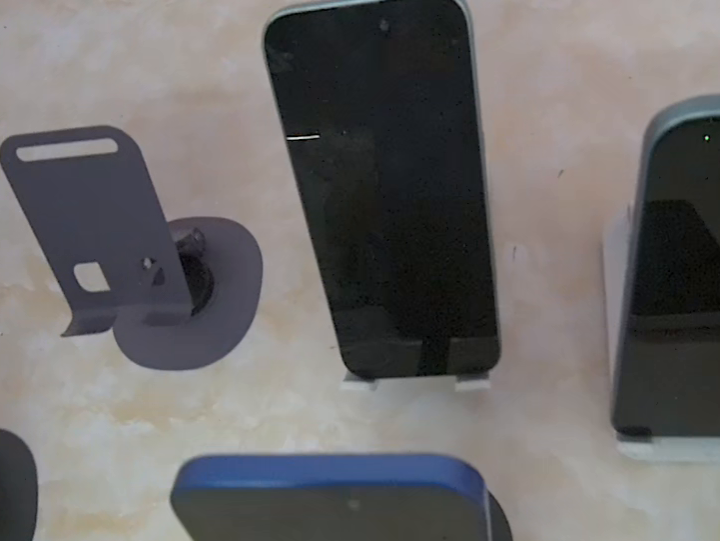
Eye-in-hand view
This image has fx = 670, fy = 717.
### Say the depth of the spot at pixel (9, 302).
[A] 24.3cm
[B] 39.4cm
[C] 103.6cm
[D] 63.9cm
B

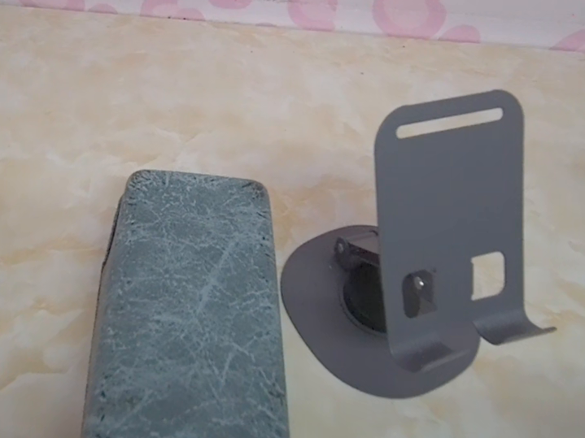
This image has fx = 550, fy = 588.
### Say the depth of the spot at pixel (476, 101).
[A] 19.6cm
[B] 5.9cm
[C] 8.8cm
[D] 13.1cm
A

